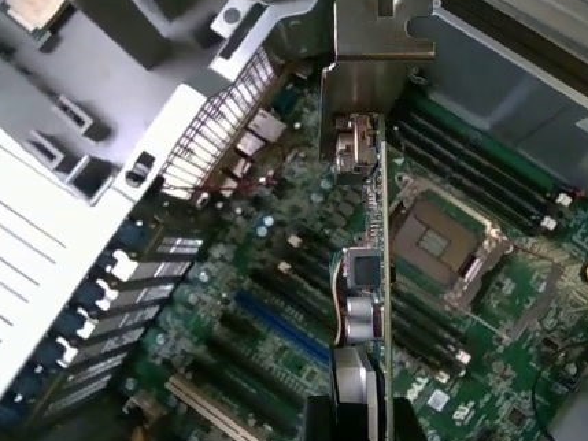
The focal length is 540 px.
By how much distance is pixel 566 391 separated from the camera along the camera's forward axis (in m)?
0.38

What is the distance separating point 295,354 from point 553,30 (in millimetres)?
331

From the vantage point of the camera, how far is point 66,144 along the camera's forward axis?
45.3 centimetres

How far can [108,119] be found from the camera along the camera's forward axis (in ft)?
1.49

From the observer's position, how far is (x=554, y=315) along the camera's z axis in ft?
1.28

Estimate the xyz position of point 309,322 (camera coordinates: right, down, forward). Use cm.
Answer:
(1.2, 7.7, 40.9)

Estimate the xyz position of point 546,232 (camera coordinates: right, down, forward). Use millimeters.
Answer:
(188, 9, 392)

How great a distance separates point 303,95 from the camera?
1.387 feet

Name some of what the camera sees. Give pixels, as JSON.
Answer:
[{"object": "graphics card", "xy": [362, 288]}]

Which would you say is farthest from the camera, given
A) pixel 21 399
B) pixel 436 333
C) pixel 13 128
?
pixel 13 128

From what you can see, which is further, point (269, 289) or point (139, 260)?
point (269, 289)

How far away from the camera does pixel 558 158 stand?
0.36 metres

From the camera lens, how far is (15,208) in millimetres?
471

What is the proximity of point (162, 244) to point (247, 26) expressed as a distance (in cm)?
13.7

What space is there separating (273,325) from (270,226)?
74 mm

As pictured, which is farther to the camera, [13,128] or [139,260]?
[13,128]

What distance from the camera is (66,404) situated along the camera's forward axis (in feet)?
1.16

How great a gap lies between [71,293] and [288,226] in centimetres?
17.9
